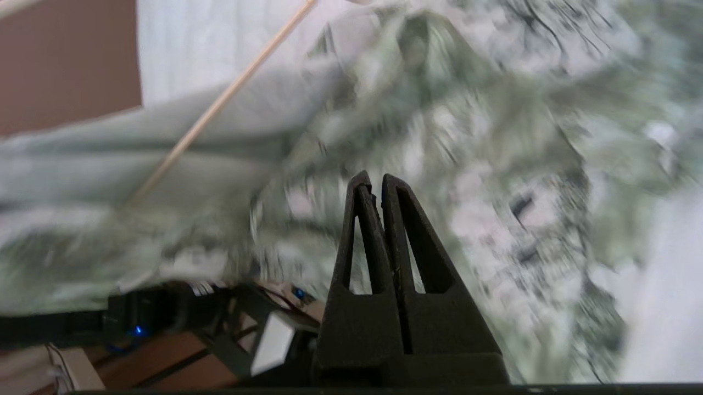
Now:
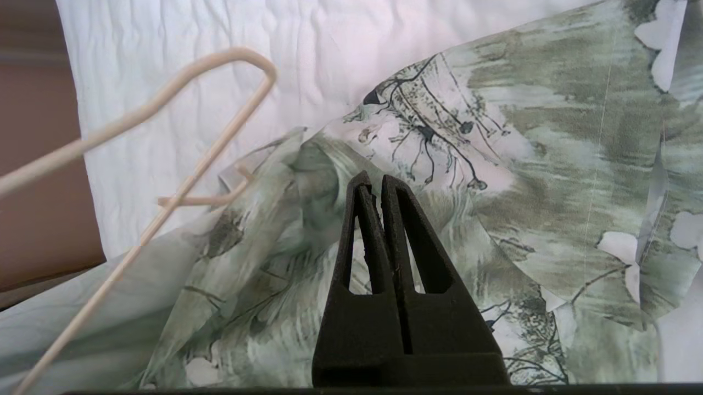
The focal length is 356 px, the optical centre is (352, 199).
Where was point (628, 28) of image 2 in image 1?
out of view
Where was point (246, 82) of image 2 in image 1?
out of view
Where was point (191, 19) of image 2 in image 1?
out of view
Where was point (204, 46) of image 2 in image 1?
out of view
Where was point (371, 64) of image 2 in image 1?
out of view
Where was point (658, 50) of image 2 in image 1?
out of view
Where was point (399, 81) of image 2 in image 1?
out of view
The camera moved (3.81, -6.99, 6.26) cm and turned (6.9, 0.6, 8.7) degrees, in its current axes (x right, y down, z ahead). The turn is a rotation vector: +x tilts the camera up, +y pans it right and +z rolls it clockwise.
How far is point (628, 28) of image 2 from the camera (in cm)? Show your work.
Same point in image 1: out of view, so can't triangulate
Depth by eye ≈ 15.0 cm
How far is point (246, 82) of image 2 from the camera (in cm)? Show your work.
Same point in image 1: out of view, so can't triangulate
Depth by eye ≈ 35.4 cm
